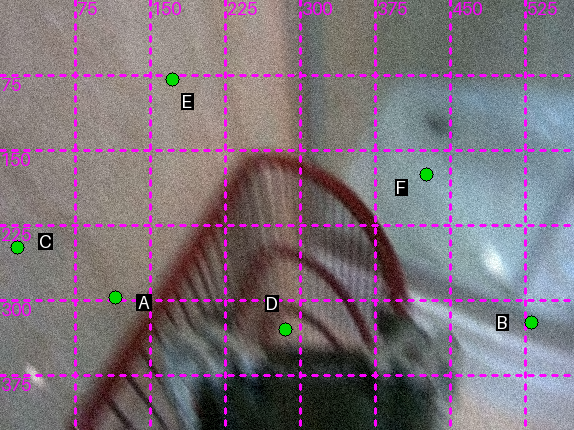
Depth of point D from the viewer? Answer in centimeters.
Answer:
about 59 cm
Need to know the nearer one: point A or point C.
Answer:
point C
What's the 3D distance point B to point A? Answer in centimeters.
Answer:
about 57 cm
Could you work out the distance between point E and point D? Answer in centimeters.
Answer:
about 42 cm
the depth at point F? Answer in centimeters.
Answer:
about 45 cm
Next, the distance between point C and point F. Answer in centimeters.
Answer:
about 48 cm
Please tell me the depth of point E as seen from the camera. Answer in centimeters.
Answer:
about 28 cm
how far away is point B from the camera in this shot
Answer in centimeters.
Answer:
about 45 cm
